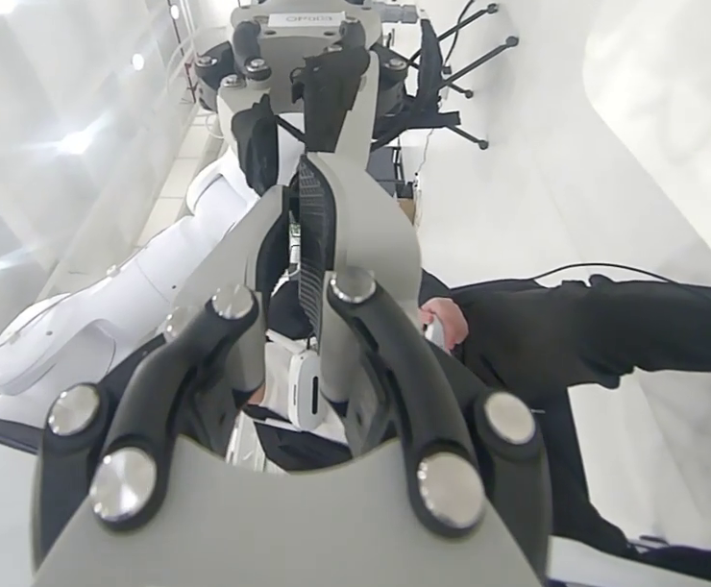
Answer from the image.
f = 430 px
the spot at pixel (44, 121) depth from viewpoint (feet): 11
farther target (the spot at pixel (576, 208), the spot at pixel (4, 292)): spot at pixel (4, 292)
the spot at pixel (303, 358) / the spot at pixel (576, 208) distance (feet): 4
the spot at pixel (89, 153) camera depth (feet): 12
